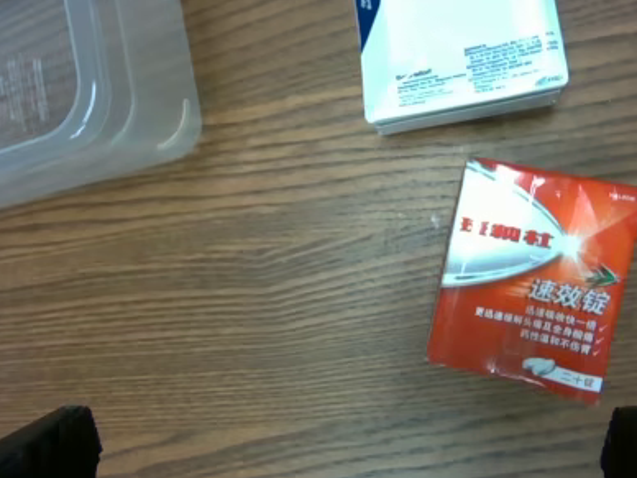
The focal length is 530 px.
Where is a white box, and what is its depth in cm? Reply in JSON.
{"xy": [455, 5], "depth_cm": 20.9}
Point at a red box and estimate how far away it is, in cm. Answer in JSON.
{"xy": [547, 225], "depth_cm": 20.9}
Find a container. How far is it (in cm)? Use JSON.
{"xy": [10, 78], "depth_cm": 30.5}
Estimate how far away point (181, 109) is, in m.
0.257
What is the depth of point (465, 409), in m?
0.250
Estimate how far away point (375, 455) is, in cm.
26.1
